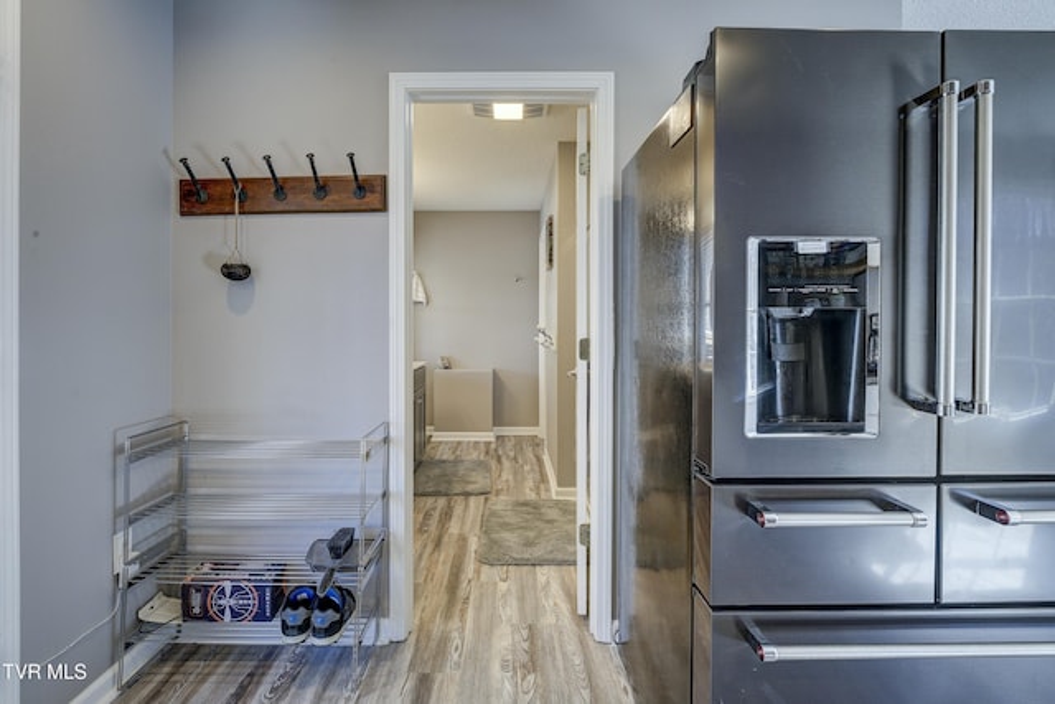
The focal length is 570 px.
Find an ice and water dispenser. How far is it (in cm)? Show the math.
Position in the image: (813, 337)
Opposite edges: (811, 434), (813, 238)
Size in the image = √((813 − 811)² + (434 − 238)²) = 196 px
Actual size ≈ 42.0 cm
Distance = focal length × actual size / size in the image = 570 × 42.0 / 196 = 122.1 cm
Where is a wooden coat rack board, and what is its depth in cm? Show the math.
Position in the image: (292, 195)
Opposite edges: (180, 197), (386, 195)
Size in the image = √((386 − 180)² + (197 − 195)²) = 206 px
Actual size ≈ 70.6 cm
Distance = focal length × actual size / size in the image = 570 × 70.6 / 206 = 195.3 cm
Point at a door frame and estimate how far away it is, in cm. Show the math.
Position in the image: (597, 310)
Opposite edges: (404, 637), (503, 73)
Size in the image = √((503 − 404)² + (637 − 73)²) = 573 px
Actual size ≈ 198.4 cm
Distance = focal length × actual size / size in the image = 570 × 198.4 / 573 = 197.4 cm
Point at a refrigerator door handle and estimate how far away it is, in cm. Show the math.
Position in the image: (948, 246)
Opposite edges: (945, 414), (948, 81)
Size in the image = √((948 − 945)² + (414 − 81)²) = 333 px
Actual size ≈ 68.2 cm
Distance = focal length × actual size / size in the image = 570 × 68.2 / 333 = 116.7 cm
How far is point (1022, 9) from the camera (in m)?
1.69
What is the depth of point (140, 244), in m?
1.85
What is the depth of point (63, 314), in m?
1.59
